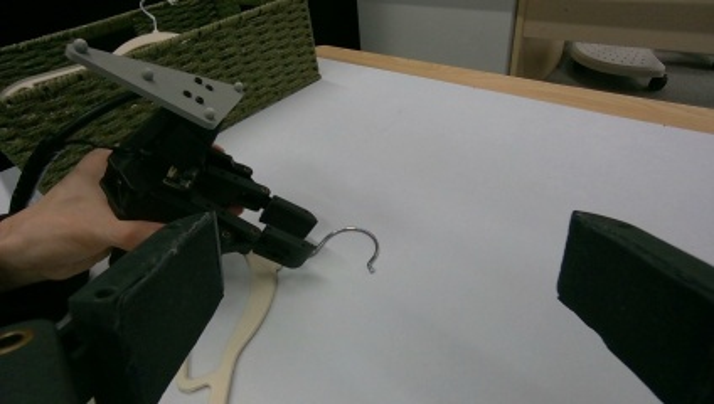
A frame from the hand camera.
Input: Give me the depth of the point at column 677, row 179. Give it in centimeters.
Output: 29.1 cm
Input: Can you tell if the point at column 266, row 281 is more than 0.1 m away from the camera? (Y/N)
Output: Y
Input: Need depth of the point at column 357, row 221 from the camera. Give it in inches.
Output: 12.1 in
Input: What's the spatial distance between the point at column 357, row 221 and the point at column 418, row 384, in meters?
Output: 0.140 m
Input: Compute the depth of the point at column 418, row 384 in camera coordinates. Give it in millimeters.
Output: 202 mm
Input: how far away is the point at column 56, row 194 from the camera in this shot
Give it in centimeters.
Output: 21.8 cm
